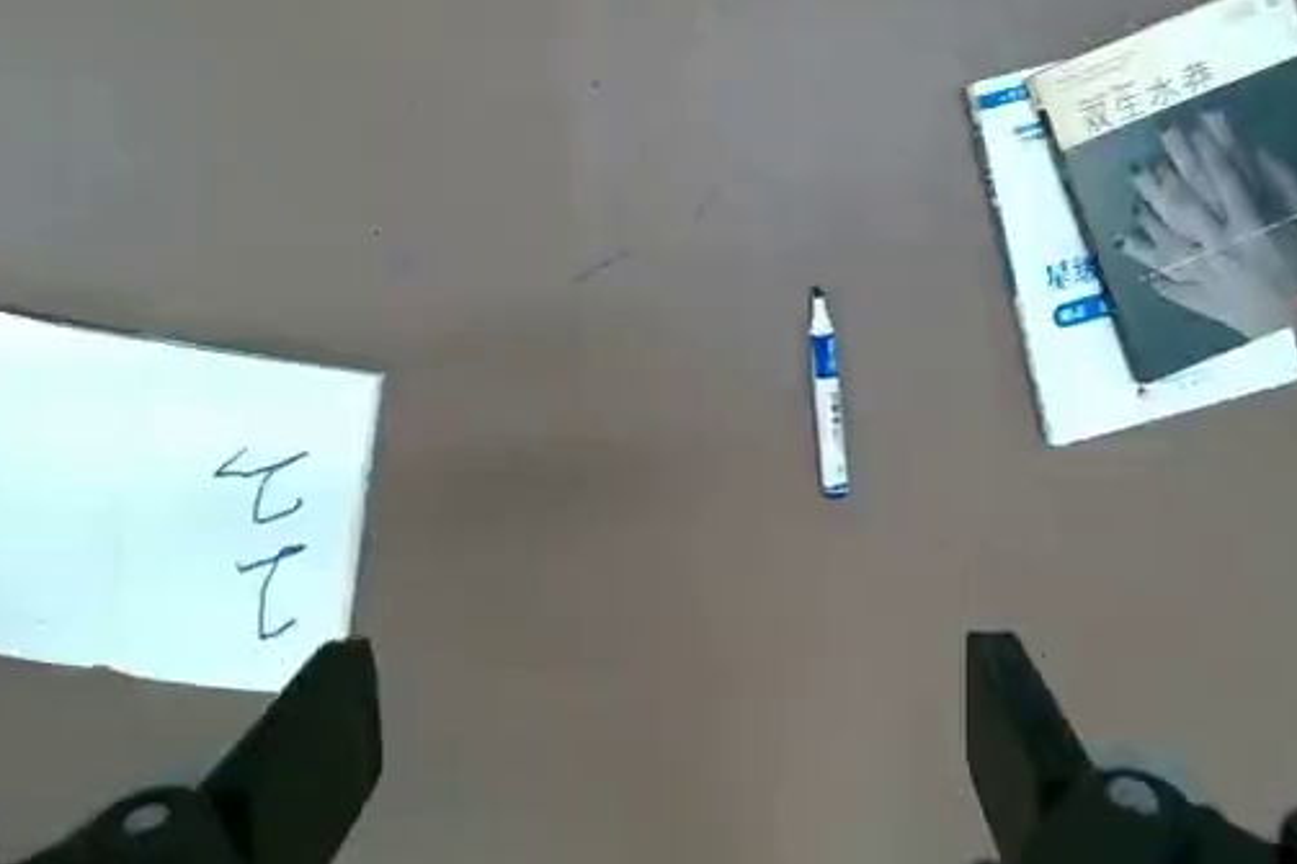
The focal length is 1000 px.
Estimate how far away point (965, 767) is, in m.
0.666
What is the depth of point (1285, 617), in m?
0.670
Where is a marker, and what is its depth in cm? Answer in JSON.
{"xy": [828, 398], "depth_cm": 63.7}
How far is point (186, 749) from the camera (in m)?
0.636
